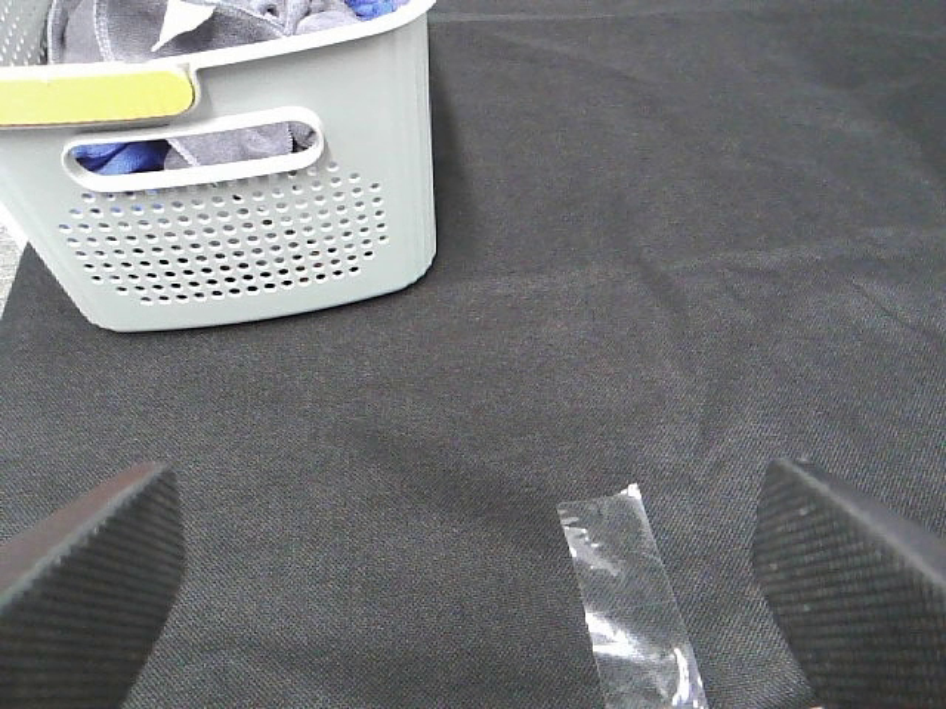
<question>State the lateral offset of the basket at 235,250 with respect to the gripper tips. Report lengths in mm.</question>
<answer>Left 127 mm.</answer>
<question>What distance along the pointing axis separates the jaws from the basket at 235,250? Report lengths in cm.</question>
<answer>29.8 cm.</answer>
